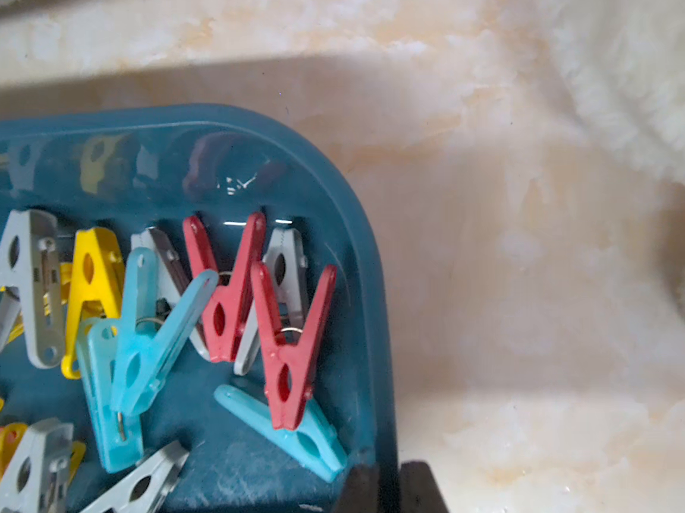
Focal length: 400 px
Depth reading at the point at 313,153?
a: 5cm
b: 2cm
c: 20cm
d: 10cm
d
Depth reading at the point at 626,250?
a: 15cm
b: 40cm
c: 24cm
a
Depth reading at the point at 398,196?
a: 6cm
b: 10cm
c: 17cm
c
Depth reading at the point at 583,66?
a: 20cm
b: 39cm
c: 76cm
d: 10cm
d
